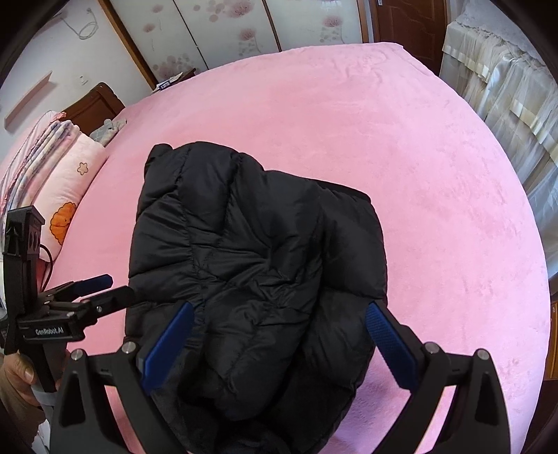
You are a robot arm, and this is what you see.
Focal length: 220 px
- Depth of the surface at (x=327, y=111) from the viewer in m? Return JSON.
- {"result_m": 0.428}
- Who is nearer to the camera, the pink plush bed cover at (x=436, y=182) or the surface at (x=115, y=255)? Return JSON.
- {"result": "pink plush bed cover at (x=436, y=182)"}
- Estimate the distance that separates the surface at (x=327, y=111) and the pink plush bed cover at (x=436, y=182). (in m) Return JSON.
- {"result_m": 0.296}
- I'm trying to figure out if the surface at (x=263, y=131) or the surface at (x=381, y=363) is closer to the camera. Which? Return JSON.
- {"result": "surface at (x=381, y=363)"}
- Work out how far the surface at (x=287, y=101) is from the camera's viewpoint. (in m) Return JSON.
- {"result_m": 0.498}
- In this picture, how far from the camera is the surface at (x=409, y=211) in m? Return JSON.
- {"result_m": 0.267}
